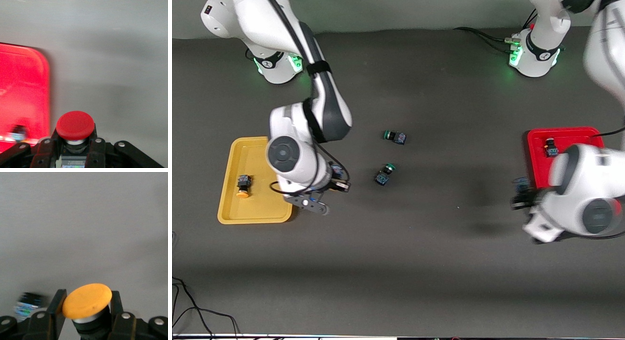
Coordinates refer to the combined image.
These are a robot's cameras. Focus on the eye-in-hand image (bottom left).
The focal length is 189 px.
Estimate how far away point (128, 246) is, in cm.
30.8
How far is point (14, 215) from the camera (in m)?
0.293
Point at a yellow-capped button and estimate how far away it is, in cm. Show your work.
Pixel: (87, 300)
Endpoints: (63, 313), (110, 289)
Apparent span = sqrt((110 - 63)^2 + (313 - 289)^2) = 53 px
Real span ≈ 3.8 cm
Distance from the camera = focal length * real span / apparent span = 189 * 3.8 / 53 = 13.6 cm
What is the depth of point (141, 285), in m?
0.328
